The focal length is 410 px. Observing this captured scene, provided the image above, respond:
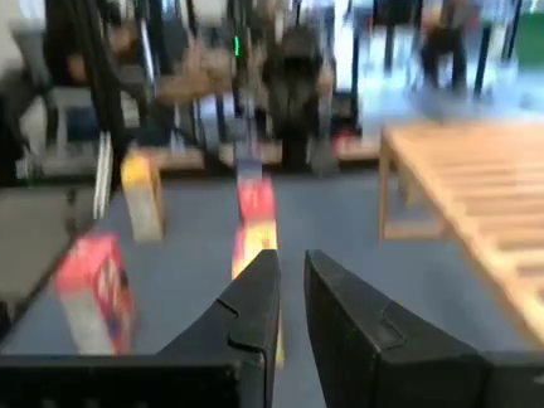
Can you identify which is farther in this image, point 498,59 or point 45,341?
point 498,59

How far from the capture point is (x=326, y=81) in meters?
0.611

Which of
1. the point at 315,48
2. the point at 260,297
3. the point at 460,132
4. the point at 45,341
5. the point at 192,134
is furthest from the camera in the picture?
the point at 192,134

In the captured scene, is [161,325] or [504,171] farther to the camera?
[161,325]

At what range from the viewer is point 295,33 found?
1.974 feet

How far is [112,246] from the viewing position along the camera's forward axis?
1.371 feet

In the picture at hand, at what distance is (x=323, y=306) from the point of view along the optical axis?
8.6 centimetres

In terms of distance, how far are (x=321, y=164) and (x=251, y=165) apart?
9.76 inches

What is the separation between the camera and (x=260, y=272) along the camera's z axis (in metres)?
0.088

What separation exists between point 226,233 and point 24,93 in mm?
604

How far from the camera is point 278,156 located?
844mm

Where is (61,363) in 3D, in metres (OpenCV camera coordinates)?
(-0.018, 0.013, 0.033)

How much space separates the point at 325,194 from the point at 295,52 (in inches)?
10.15

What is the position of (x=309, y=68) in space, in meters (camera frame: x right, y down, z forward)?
(0.055, -0.201, 0.600)

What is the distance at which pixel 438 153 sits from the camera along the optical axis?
45.4cm

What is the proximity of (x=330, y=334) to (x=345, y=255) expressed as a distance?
512mm

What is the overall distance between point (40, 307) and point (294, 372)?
0.330 meters

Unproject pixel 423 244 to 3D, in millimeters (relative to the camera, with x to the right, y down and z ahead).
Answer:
(220, 59, 594)

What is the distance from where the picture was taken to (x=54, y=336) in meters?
0.462

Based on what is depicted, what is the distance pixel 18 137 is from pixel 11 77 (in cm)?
14.0

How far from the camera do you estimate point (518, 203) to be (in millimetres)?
350

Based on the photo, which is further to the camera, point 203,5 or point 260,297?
point 203,5

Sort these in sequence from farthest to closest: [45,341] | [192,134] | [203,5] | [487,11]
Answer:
1. [487,11]
2. [203,5]
3. [192,134]
4. [45,341]
